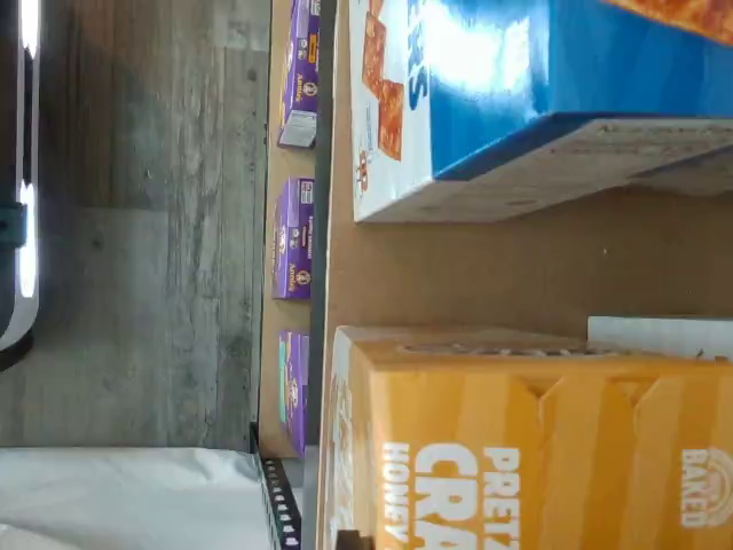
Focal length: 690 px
Q1. Is it pixel 190,446 or the blue carton at pixel 550,80 that's farther from the camera?
A1. pixel 190,446

Q2. Tell me by how much pixel 197,134 is farther from the camera than pixel 309,81. (Unit: centimeters) Roughly is fine. Digits only.
A2. 24

